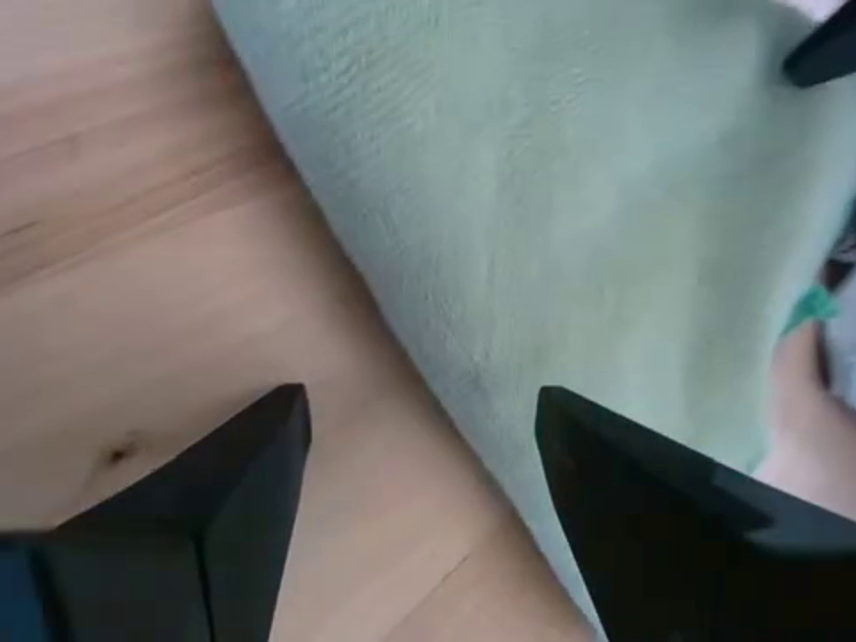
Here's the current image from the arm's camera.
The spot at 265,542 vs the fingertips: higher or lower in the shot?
Lower.
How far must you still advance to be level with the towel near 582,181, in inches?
2.0 in.
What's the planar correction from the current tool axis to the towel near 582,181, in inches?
Right by 1.8 in and up by 1.5 in.
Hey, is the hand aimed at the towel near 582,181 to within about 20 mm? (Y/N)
N.
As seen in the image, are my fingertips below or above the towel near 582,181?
Below.
